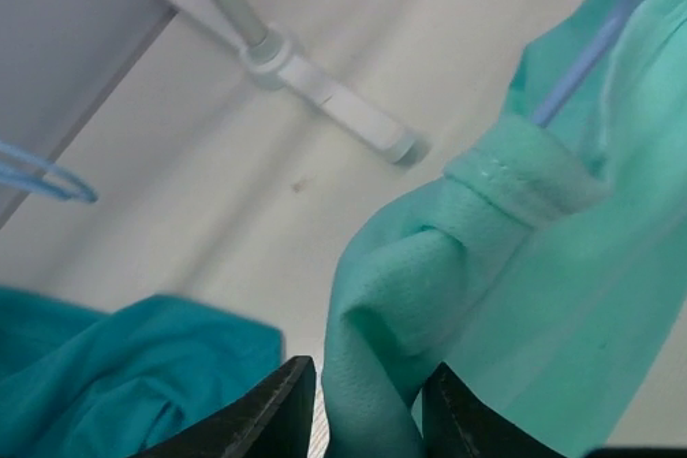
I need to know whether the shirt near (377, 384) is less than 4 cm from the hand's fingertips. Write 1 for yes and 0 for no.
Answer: 1
